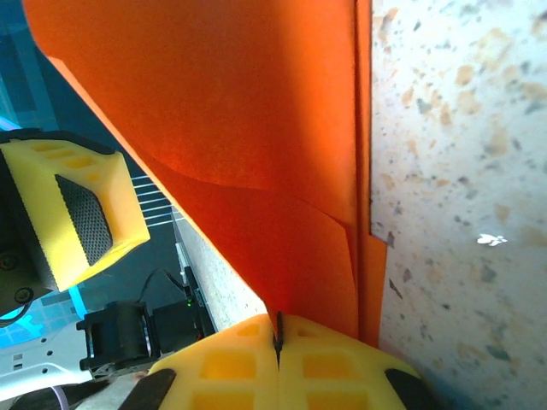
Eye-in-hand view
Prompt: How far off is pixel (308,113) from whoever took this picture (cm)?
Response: 6.6

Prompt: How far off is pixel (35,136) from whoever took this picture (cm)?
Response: 12.5

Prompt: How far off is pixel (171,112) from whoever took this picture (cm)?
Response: 6.8

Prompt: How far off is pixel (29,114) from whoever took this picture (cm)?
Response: 59.8

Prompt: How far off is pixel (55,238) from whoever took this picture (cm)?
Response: 11.0

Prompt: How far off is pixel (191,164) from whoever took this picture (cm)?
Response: 7.1

